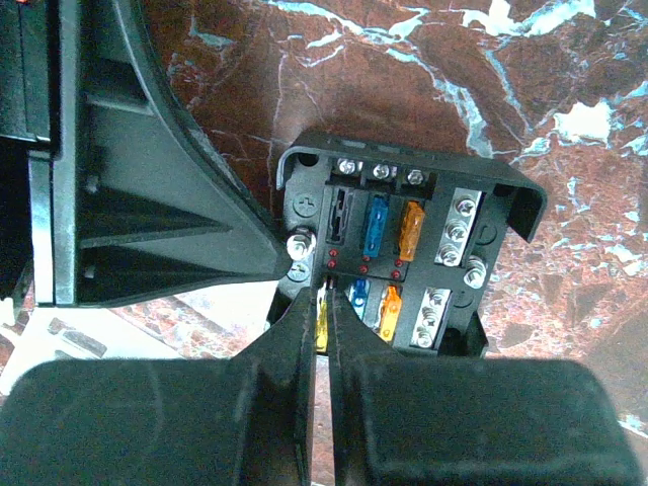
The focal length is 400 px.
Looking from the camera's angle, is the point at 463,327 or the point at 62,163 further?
the point at 463,327

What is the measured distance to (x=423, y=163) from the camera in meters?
0.13

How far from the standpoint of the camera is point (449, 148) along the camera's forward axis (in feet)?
0.50

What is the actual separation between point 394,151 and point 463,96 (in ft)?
0.12

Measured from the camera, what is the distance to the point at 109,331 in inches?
7.05

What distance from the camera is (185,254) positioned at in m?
0.14

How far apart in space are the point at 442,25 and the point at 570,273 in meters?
0.12

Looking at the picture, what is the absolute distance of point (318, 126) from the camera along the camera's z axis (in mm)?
153

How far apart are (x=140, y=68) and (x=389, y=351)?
0.286 ft

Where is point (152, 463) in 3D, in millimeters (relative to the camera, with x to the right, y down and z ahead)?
(-13, 16, 29)

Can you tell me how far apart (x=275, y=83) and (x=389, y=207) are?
6.3cm

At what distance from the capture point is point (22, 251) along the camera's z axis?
0.353ft

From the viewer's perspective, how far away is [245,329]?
0.654 ft

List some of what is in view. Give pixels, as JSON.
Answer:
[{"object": "yellow fuse", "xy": [322, 326]}]

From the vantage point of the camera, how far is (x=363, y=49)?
13.9cm

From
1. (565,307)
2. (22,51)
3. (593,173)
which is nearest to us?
(22,51)

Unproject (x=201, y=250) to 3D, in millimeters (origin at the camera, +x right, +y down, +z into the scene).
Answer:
(-44, 2, 140)

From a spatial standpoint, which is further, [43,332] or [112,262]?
[43,332]
